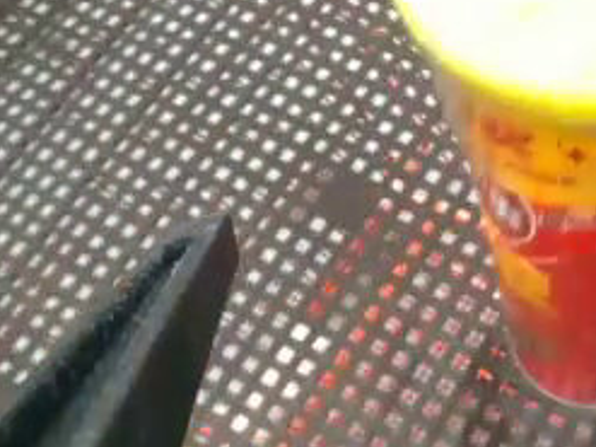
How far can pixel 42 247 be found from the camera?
0.38 meters

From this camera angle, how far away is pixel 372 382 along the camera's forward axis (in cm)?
31.3

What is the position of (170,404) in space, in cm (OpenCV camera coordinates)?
(-1.6, 2.4, 10.9)

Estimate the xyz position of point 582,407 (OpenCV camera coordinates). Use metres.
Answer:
(0.106, 0.069, 0.279)

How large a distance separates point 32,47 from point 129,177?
0.296 feet

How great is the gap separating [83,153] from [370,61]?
0.450ft

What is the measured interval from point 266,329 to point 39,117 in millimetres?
154

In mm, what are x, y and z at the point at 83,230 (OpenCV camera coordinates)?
(-91, 4, 376)

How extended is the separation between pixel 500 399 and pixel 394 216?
0.09 m

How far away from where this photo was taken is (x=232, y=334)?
0.34 m

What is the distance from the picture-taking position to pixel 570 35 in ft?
0.41

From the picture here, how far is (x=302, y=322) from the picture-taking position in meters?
0.33

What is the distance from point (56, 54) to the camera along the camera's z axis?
0.42 meters

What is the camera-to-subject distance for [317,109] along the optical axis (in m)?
0.36

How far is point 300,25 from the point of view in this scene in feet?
1.25

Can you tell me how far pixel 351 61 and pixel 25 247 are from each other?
6.56 inches

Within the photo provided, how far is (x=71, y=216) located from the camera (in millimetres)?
380
